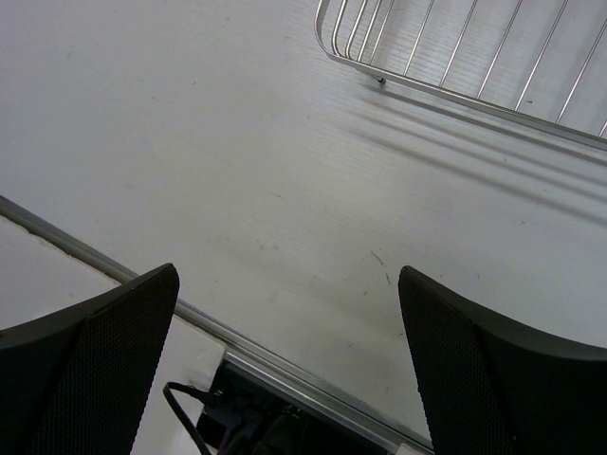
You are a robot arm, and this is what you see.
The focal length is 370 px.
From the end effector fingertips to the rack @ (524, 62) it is 279 mm.
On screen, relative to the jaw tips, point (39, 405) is lower.
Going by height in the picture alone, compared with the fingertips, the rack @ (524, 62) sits higher.
